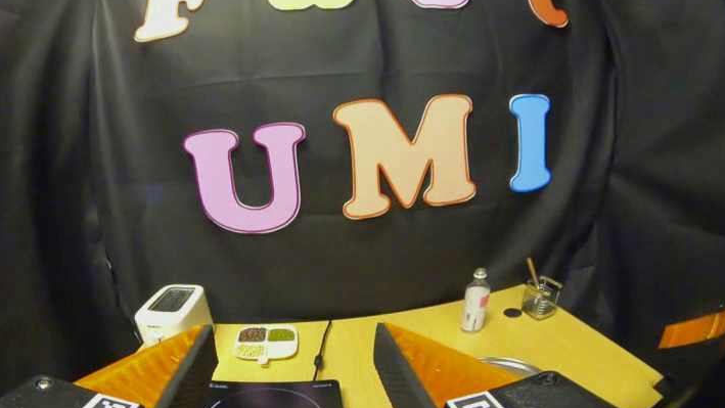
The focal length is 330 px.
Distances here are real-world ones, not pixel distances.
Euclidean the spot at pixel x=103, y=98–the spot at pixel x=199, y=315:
0.687 m
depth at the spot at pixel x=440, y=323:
0.770 m
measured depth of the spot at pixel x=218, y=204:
0.716 m
